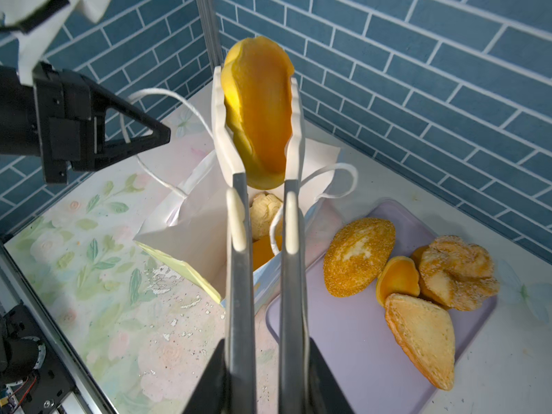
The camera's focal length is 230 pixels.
- the lavender tray @ <338, 341> distance to camera: 16.6 inches
- estimated depth of the sugared twisted bun @ <456, 273>: 16.5 inches
- depth of the triangular turnover @ <422, 336>: 15.3 inches
- d(the lavender tray @ <338, 341>, the triangular turnover @ <422, 336>): 5.3 inches
